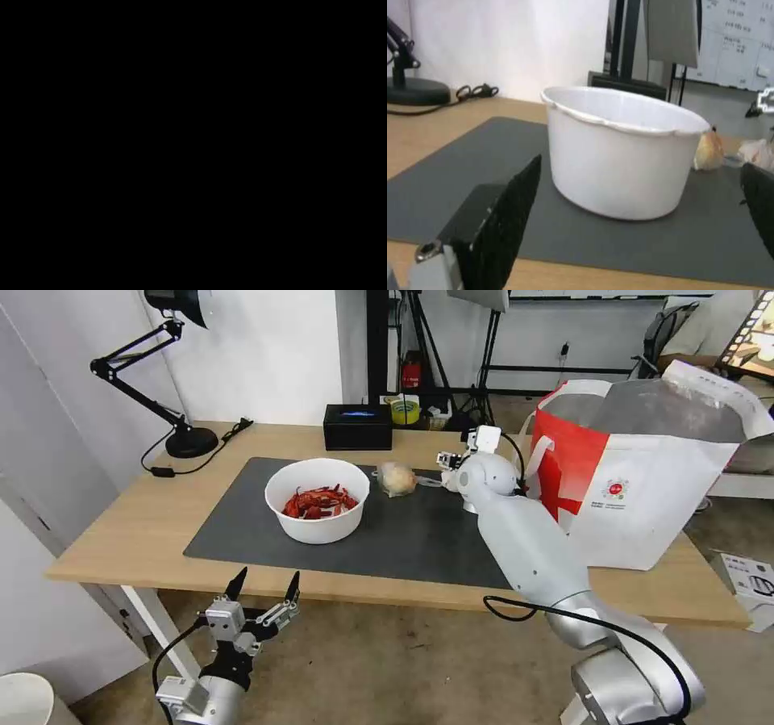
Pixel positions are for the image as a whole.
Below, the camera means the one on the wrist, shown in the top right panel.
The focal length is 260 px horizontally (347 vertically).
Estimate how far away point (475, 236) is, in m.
0.078
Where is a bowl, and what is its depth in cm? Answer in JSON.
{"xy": [620, 149], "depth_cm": 26.2}
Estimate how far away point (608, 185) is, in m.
0.280
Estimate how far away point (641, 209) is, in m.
0.296
